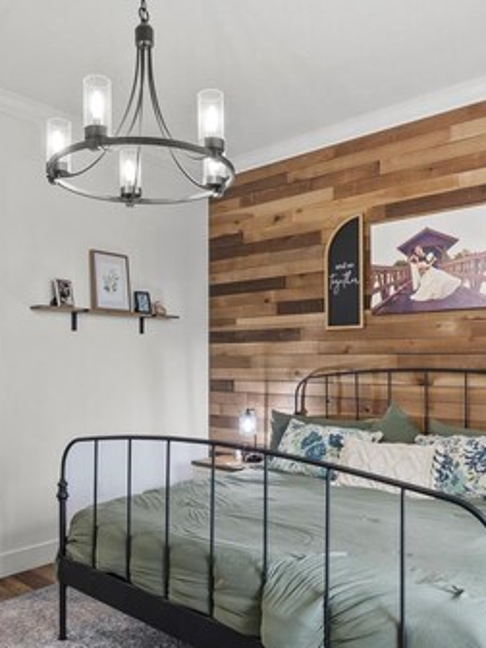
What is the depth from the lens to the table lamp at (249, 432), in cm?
432.8
